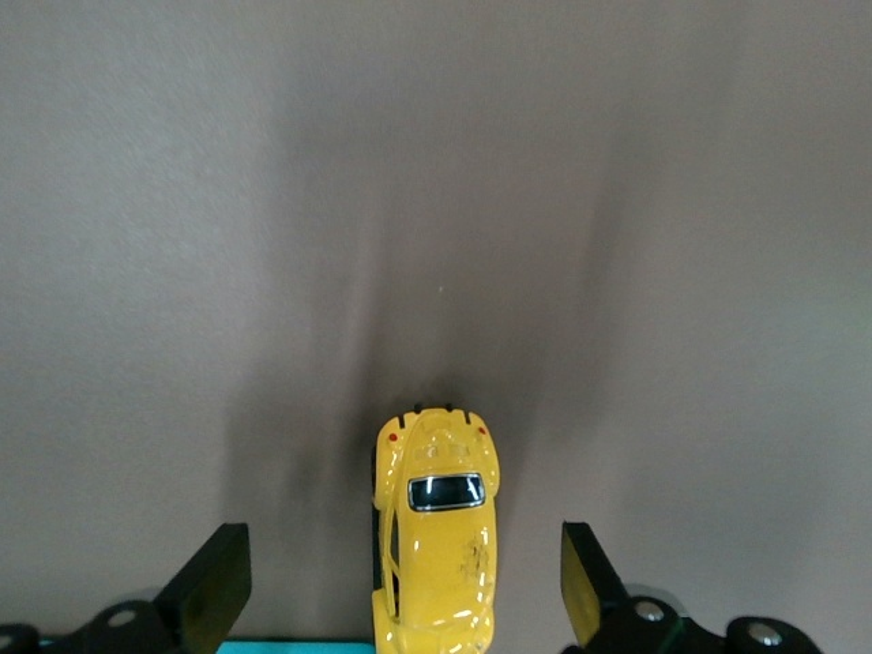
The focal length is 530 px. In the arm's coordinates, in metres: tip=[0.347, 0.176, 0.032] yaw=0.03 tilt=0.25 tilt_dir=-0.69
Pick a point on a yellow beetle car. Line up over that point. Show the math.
Yellow beetle car: at (436, 547)
Spot straight below the gripper: (405, 525)
Gap right in the image: about 0.009 m
Gap up in the image: about -0.007 m
Image right, in the arm's axes = (cos(yaw), sin(yaw)) = (cos(0.03), sin(0.03)) = (1.000, 0.030)
Image up, in the arm's axes = (-sin(yaw), cos(yaw)) = (-0.030, 1.000)
Move = gap right * image right + gap up * image up = 0.009 * (1.000, 0.030) + (-0.007) * (-0.030, 1.000) = (0.009, -0.007) m
New position = tip + move = (0.347, 0.176) + (0.009, -0.007) = (0.356, 0.169) m
Distance to move = sqrt(0.009^2 + (-0.007)^2) = 0.011 m
Lined up to begin with (within 0.02 m)? 0.011 < 0.02, so yes
